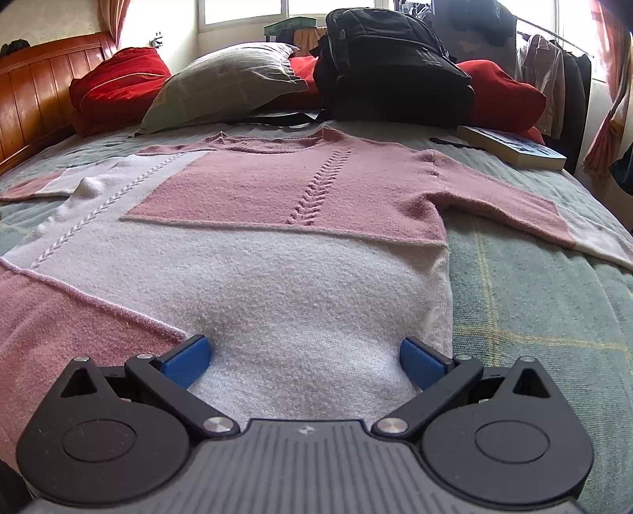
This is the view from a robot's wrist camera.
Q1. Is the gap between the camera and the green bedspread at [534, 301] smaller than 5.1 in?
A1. No.

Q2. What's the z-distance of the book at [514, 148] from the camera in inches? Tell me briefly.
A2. The depth is 17.3 in.

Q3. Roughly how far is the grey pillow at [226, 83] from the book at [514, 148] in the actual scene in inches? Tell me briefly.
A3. Somewhere around 26.0 in.

